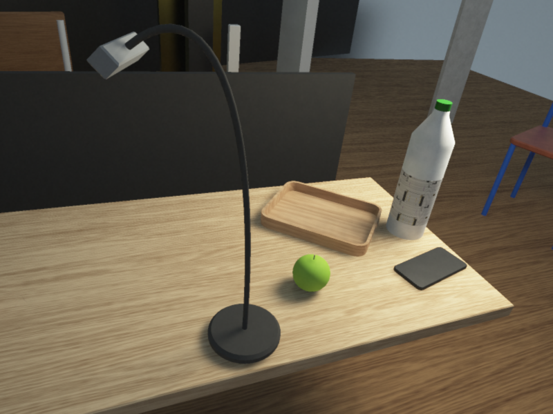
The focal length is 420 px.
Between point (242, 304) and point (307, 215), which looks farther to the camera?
point (307, 215)

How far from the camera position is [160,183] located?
3.983ft

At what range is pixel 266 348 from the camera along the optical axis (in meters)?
0.64

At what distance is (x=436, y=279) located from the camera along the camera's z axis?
0.83m

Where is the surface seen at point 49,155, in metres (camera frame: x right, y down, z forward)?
(-0.578, -0.131, 1.064)

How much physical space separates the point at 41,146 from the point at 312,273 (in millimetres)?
768

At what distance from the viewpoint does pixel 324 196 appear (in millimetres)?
1070

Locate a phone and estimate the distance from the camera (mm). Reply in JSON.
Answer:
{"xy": [430, 268], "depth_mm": 864}

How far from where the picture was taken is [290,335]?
0.69 metres

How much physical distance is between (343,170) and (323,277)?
6.491 ft

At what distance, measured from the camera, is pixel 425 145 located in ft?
2.77

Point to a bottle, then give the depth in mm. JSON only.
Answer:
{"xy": [422, 174], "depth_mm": 873}

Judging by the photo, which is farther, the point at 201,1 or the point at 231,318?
the point at 201,1

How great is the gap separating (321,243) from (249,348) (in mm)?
332

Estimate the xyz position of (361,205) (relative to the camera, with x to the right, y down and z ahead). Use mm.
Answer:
(211, -3, 1041)

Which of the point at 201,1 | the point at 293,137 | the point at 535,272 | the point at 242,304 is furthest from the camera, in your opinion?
the point at 201,1

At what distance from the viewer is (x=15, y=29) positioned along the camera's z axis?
5.461ft

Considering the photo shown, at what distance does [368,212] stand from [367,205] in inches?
0.72

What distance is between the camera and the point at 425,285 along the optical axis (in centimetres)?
81.6

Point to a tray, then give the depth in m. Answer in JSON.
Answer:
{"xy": [322, 217], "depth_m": 0.998}
